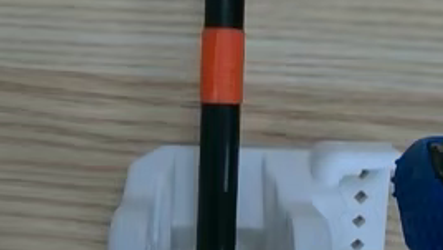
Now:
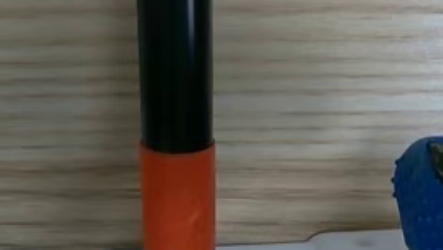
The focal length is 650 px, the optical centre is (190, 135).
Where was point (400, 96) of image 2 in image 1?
[367, 47]
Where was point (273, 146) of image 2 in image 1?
[285, 77]
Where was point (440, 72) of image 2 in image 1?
[391, 32]
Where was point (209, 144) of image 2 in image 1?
[241, 30]
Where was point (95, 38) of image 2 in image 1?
out of view
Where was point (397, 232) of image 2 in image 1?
[369, 143]
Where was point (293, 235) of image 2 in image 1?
[298, 146]
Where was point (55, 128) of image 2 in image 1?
[149, 54]
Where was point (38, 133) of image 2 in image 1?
[138, 56]
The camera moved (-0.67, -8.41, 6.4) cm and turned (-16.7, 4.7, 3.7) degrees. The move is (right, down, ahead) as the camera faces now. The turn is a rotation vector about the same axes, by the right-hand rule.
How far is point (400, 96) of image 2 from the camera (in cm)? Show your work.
In image 1: (367, 47)
Lens distortion: small
Without the rotation = (367, 47) rotated by (16.7, -4.7, -3.7) degrees = (311, -167)
Parallax in y = -167 - 96 = -263 px
Pixels from centre = -167 - 135 = -302 px
Depth = (focal length * move down - pixels from centre * move ahead) / parallax = (650 * (-8.41) - (-302) * 6.4) / (-263) = (-5466.5 - (-1932.8)) / (-263) = -3533.7 / (-263) = 13.4 cm
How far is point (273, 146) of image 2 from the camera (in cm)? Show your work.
In image 1: (285, 77)
Lens distortion: small
Without the rotation = (285, 77) rotated by (16.7, -4.7, -3.7) degrees = (225, -128)
Parallax in y = -128 - 146 = -274 px
Pixels from centre = -128 - 135 = -263 px
Depth = (focal length * move down - pixels from centre * move ahead) / parallax = (650 * (-8.41) - (-263) * 6.4) / (-274) = (-5466.5 - (-1683.2)) / (-274) = -3783.3 / (-274) = 13.8 cm
